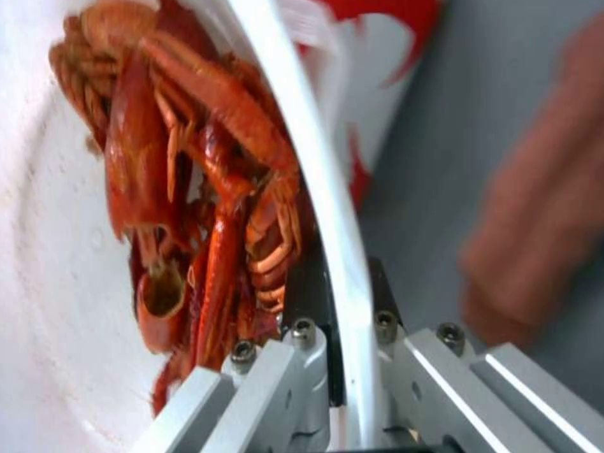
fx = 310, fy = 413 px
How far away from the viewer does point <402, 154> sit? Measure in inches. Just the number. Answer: 16.9
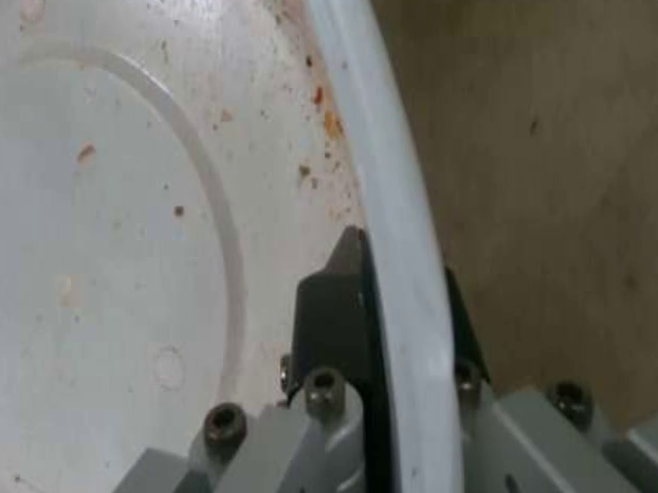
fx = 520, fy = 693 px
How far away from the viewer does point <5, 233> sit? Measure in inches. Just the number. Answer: 6.8
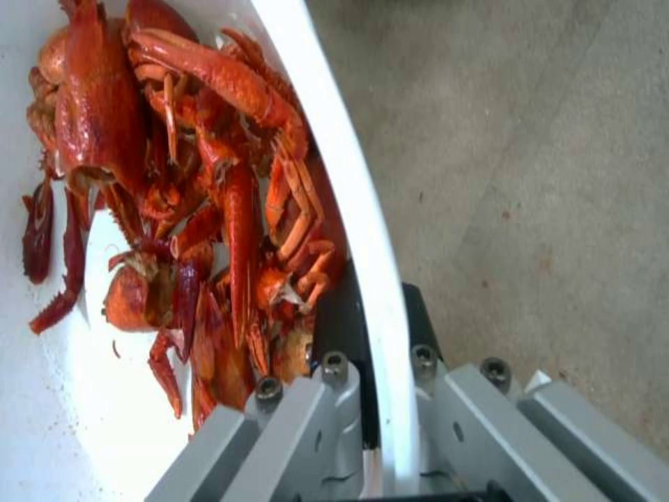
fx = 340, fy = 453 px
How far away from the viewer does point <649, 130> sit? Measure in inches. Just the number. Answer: 23.3
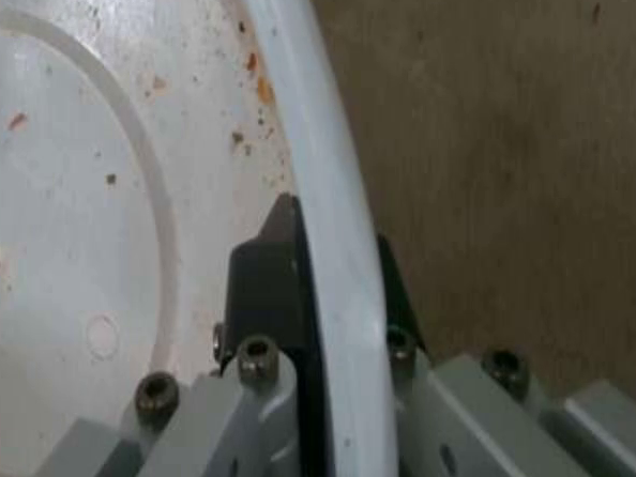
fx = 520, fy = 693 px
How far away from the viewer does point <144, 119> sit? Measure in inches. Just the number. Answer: 6.3
